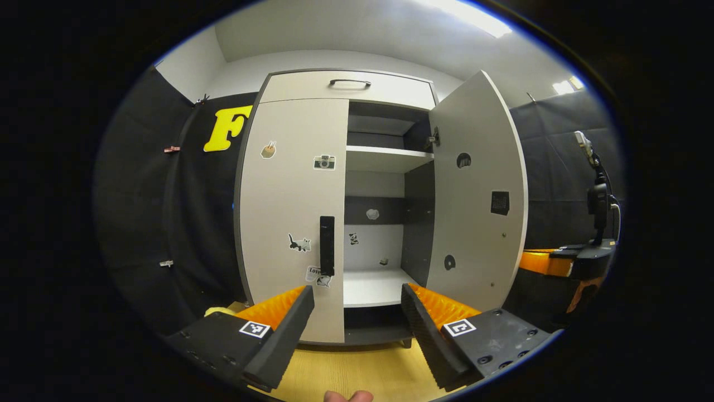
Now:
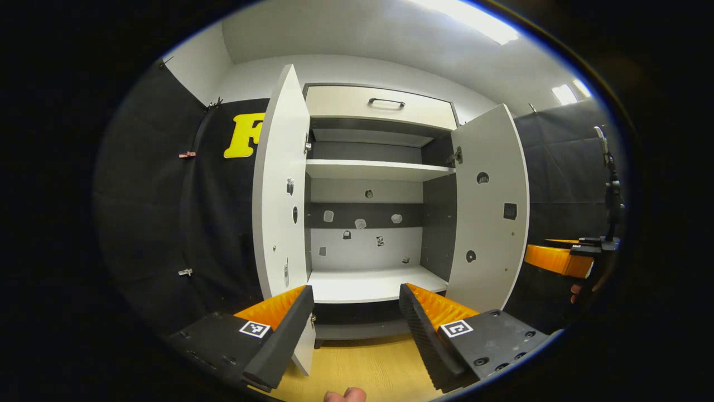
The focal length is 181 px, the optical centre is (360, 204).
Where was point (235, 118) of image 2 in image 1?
[217, 113]
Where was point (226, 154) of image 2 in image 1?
[206, 148]
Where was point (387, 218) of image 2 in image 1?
[362, 213]
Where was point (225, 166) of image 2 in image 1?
[205, 159]
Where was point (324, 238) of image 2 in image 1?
hidden
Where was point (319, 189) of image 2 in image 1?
hidden
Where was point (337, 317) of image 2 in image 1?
hidden
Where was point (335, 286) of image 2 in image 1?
hidden
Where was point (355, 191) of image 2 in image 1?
hidden
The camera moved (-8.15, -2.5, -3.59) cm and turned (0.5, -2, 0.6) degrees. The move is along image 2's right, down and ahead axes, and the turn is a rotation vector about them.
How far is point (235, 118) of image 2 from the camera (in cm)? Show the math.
Match in image 1: (217, 113)
Lens distortion: too large to triangulate
Estimated depth ≈ 66.4 cm
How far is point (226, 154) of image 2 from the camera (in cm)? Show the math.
Match in image 1: (206, 148)
Lens distortion: too large to triangulate
Estimated depth ≈ 65.8 cm
